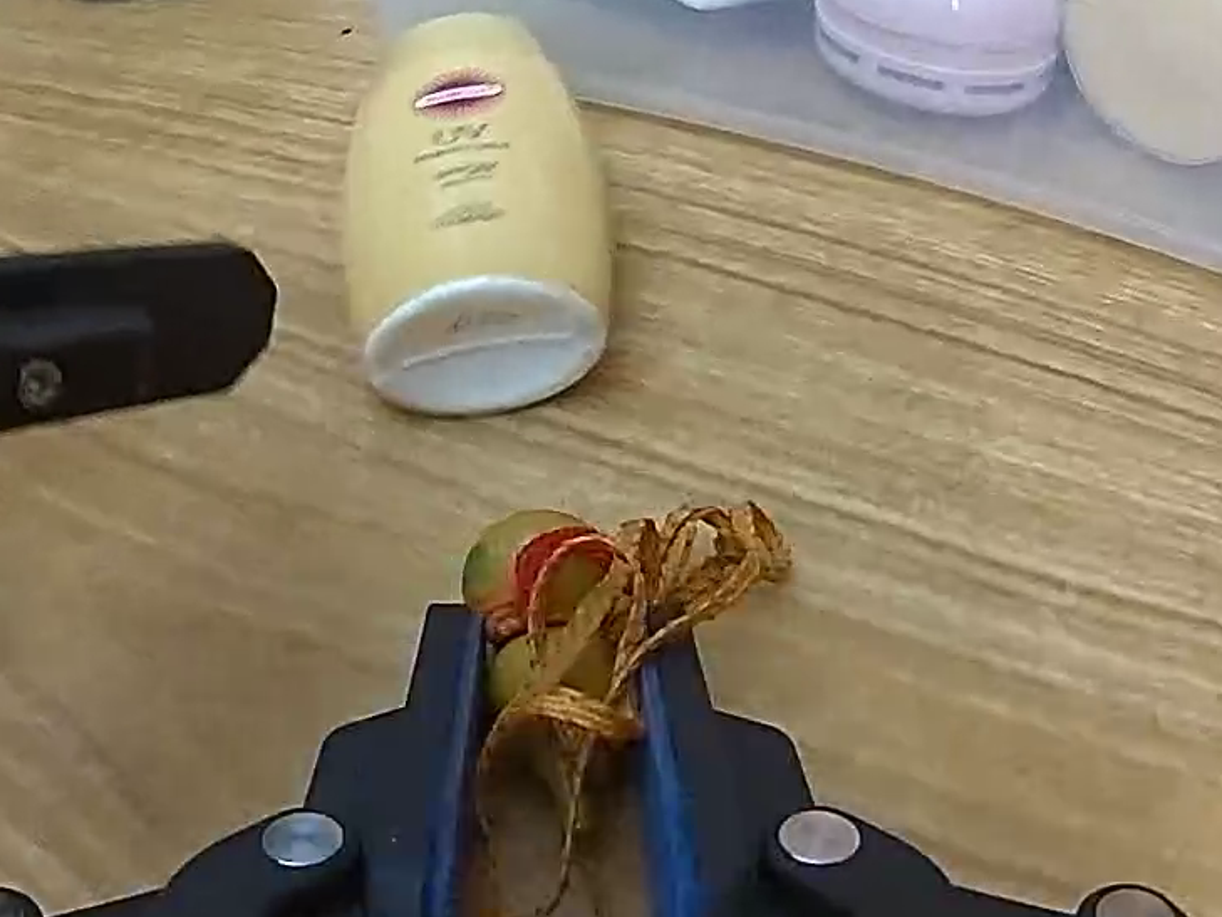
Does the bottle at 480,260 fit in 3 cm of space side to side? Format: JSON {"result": false}
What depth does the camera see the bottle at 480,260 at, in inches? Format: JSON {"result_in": 6.0}
